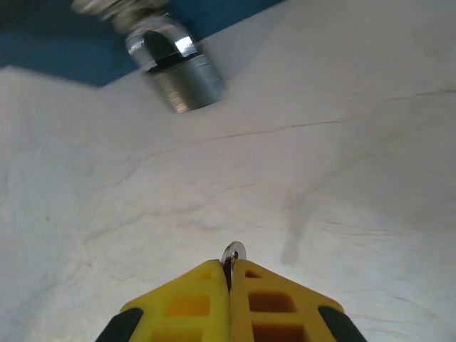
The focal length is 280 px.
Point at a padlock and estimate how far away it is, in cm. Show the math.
Pixel: (184, 75)
Endpoints: (141, 20), (207, 104)
Span in the image = √((207 - 141)² + (104 - 20)²) = 107 px
True span ≈ 4.9 cm
Distance = focal length × true span / span in the image = 280 × 4.9 / 107 = 12.8 cm
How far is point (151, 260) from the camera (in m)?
0.182
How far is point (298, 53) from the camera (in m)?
0.135
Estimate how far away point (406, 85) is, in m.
0.118
